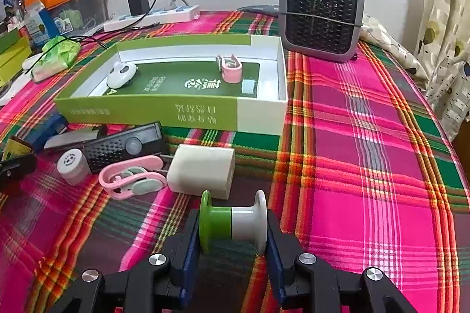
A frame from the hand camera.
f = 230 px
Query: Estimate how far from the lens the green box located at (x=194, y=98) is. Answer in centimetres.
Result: About 16.6 cm.
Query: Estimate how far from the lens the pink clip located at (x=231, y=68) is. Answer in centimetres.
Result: About 22.4 cm.
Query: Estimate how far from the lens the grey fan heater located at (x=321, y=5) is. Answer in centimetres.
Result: About 22.3 cm.
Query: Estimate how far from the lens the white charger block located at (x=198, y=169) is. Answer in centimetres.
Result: About 14.1 cm.
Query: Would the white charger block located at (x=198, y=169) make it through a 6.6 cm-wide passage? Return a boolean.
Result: True
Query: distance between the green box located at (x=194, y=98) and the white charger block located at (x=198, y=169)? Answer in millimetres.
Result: That's roughly 59 mm.
